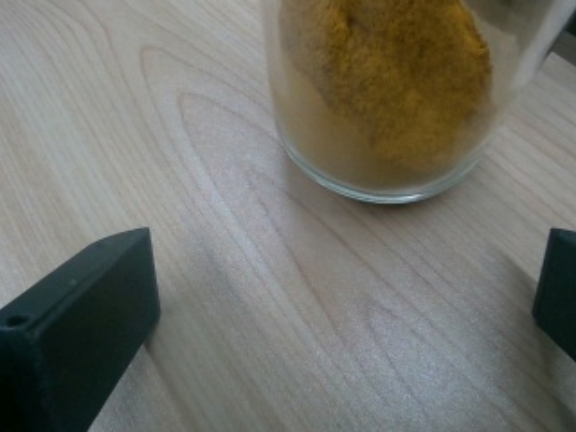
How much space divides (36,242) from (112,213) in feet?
0.08

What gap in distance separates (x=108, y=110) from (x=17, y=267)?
66mm

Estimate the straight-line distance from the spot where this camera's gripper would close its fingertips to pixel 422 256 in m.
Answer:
0.03

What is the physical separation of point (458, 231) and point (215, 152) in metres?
0.09

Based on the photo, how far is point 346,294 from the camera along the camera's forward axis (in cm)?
11.9

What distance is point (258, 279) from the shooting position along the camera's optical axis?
0.12 m

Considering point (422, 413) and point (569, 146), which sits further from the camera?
point (569, 146)

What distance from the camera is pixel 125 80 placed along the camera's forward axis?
16.1 centimetres

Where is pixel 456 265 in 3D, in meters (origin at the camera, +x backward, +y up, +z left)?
(-0.122, -0.016, -0.054)

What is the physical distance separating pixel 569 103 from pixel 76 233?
0.621 feet

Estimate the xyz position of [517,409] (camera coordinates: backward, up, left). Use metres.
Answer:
(-0.102, -0.052, -0.062)

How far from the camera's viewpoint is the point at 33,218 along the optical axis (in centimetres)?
13.2

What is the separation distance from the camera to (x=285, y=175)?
141mm

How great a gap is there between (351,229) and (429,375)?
1.94 inches

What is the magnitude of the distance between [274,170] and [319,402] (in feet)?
0.25

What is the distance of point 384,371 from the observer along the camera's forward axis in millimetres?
108

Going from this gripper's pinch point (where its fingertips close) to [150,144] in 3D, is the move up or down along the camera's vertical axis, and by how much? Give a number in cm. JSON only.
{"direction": "up", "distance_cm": 3.2}

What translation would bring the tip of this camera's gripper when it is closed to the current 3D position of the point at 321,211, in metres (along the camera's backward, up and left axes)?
(-0.021, 0.008, 0.004)

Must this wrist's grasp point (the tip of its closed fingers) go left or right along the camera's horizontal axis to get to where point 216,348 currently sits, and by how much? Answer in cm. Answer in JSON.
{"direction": "left", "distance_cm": 3.5}

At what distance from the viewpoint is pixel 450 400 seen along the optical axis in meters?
0.10

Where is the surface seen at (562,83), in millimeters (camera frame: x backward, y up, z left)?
(-154, 55, -114)

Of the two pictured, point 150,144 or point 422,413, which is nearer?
point 422,413

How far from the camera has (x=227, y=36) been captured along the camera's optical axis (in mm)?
170

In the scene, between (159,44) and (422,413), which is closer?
(422,413)

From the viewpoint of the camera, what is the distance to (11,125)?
0.15 meters
